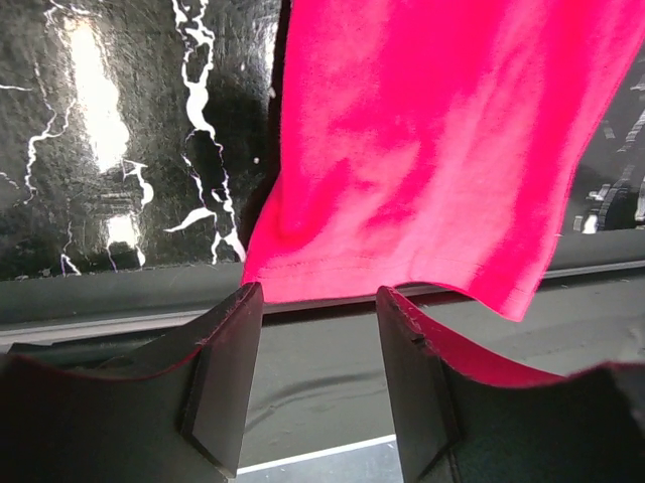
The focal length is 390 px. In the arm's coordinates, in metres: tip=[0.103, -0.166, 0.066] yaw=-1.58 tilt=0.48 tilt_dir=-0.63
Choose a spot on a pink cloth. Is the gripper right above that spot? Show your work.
Pink cloth: at (439, 120)
Going straight down, the gripper lands at: (294, 246)
Error right in the picture ≈ 0.070 m
Error up in the picture ≈ 0.055 m
Picture right, in the arm's axes = (cos(yaw), sin(yaw)) = (cos(-1.58), sin(-1.58)) = (-0.009, -1.000)
Picture up, in the arm's axes = (-sin(yaw), cos(yaw)) = (1.000, -0.009)
Move = error right × picture right + error up × picture up = 0.070 × (-0.009, -1.000) + 0.055 × (1.000, -0.009) = (0.054, -0.070) m
Goal = tip + move = (0.103, -0.166) + (0.054, -0.070) = (0.157, -0.236) m
Length of the move = √(0.054² + (-0.070)²) = 0.088 m
Lined up (within 0.02 m)? 0.088 ≥ 0.02, so no
